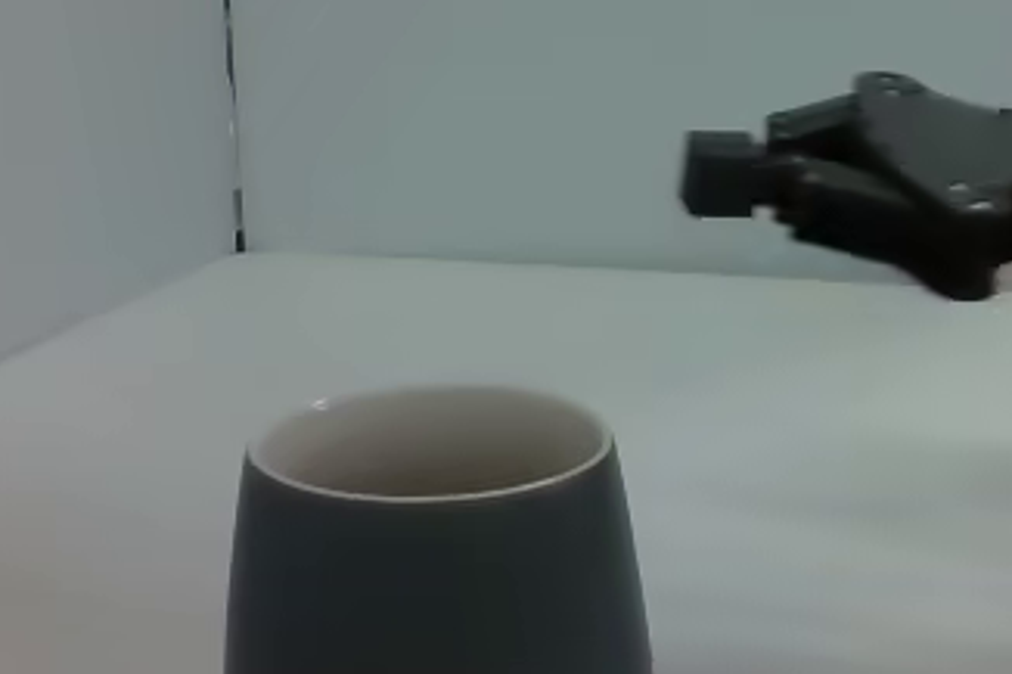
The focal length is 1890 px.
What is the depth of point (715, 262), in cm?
90.6
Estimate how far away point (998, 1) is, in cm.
83.5
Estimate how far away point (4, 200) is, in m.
0.789
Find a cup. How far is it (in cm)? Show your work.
Pixel: (439, 656)
Endpoints: (228, 622), (647, 622)
Size in the image = 647 - 228 = 419 px
Real size ≈ 8.8 cm
Depth = focal length * real size / size in the image = 1890 * 8.8 / 419 = 39.7 cm
